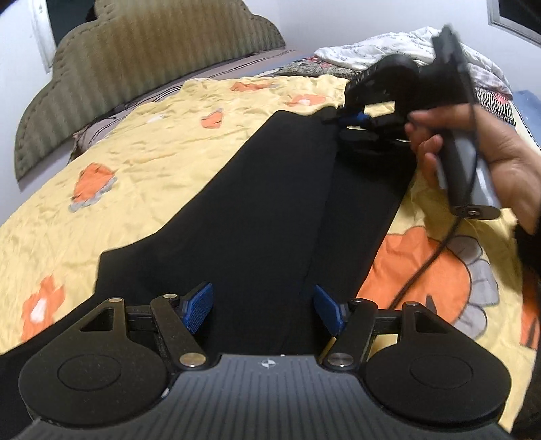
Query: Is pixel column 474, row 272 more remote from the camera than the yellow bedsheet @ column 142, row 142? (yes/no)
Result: No
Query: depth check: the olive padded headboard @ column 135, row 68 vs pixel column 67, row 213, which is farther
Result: Looks like the olive padded headboard @ column 135, row 68.
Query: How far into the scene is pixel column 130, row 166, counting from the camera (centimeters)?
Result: The depth is 38.7 cm.
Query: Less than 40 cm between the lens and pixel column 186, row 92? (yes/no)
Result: No
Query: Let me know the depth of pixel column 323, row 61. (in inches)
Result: The depth is 35.3 in.
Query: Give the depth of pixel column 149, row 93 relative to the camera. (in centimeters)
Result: About 115.3 cm.
